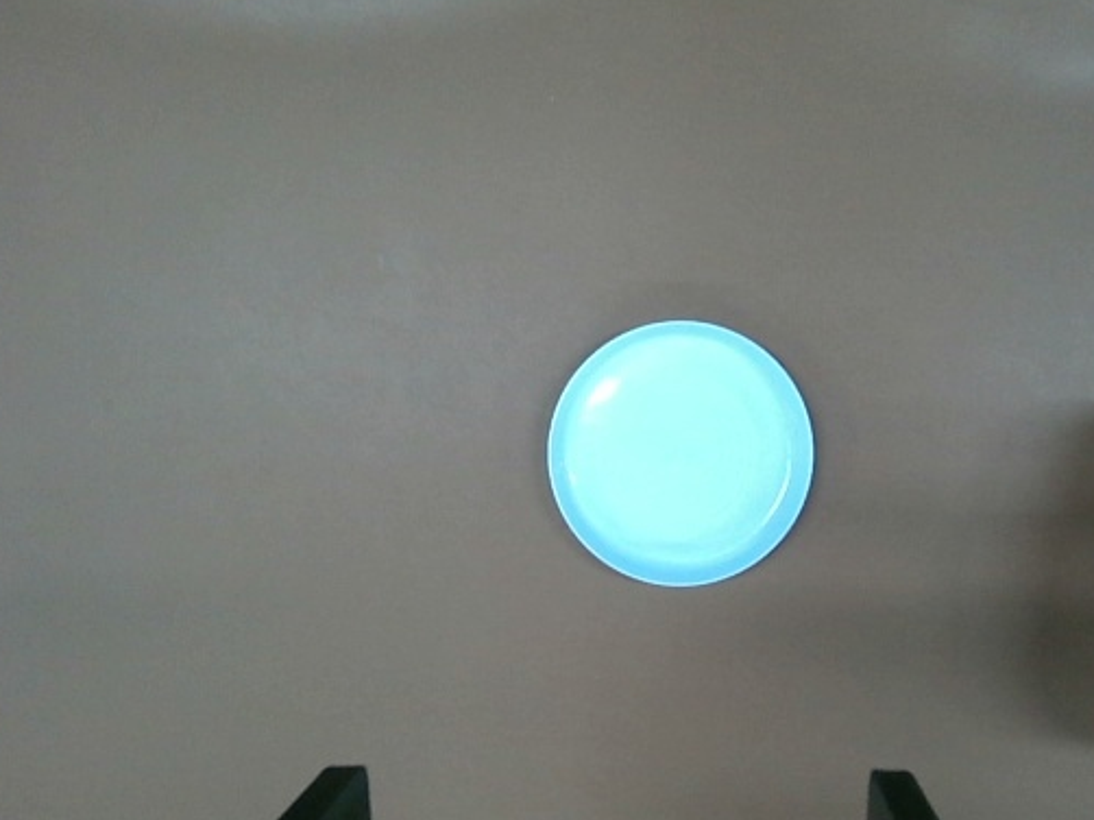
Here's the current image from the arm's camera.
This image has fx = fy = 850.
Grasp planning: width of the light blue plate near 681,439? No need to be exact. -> 18 cm
